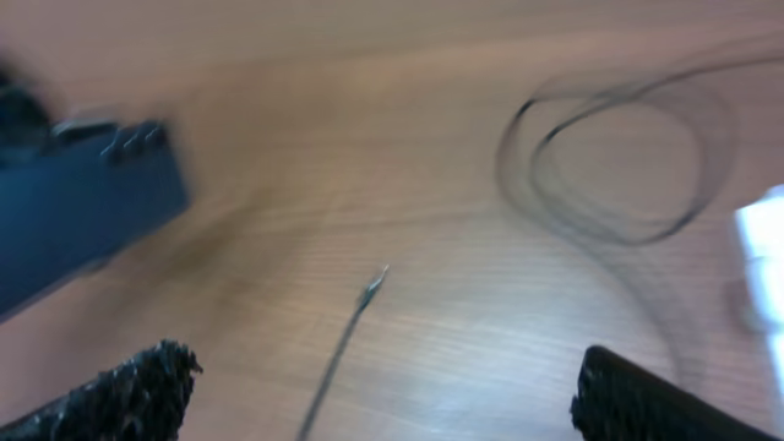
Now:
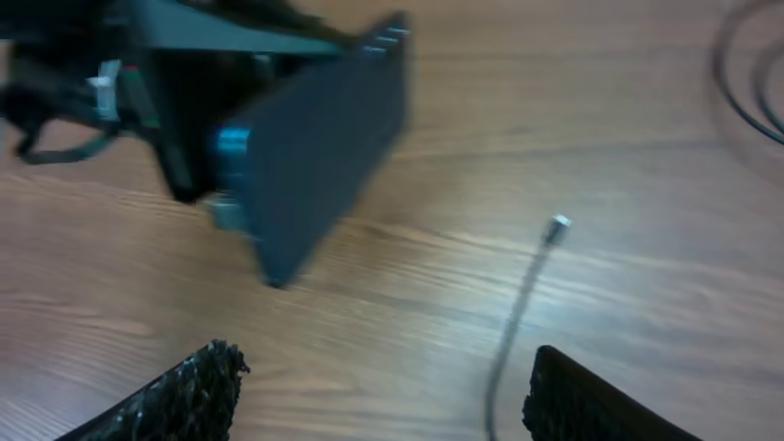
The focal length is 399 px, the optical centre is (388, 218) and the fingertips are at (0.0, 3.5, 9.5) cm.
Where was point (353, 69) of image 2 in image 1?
[71, 167]
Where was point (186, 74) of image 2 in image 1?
out of view
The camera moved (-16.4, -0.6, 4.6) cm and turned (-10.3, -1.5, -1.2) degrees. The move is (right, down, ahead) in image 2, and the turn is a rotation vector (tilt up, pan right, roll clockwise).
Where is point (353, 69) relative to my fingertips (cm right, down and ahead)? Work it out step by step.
Match in image 1: (71, 167)
Lens distortion: small
With the camera's turn undone = (71, 167) rotated by (10.3, 1.5, 1.2) degrees = (77, 87)
Shift in x = 77 - 353 = -276 px
Pixels from centre = 77 - 388 = -311 px
Depth = (focal length · move right - pixels from centre · move ahead) / shift = (399 · (-16.4) - (-311) · 4.6) / (-276) = (-6543.6 - (-1430.6)) / (-276) = -5113 / (-276) = 18.5 cm
Right of the camera = (x - centre x) · depth / focal length = (353 - 388) · 18.5 / 399 = -1.6 cm
Down from the camera = (y - centre y) · depth / focal length = (69 - 218) · 18.5 / 399 = -6.9 cm
Offset = (right, down, depth) - fingertips = (-1.6, -6.9, 18.5) - (0.0, 3.5, 9.5) = (-1.6, -10.4, 9.0) cm
Would the fingertips close on that exact spot? no
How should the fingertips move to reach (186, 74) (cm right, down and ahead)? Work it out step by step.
Match in image 1: out of view, so can't triangulate
Depth by eye ≈ 18.4 cm
Right of the camera ≈ -9.4 cm
Down from the camera ≈ -6.8 cm
Offset = (right, down, depth) - fingertips = (-9.4, -6.8, 18.4) - (0.0, 3.5, 9.5) = (-9.4, -10.3, 8.9) cm
Would the fingertips close on that exact spot? no
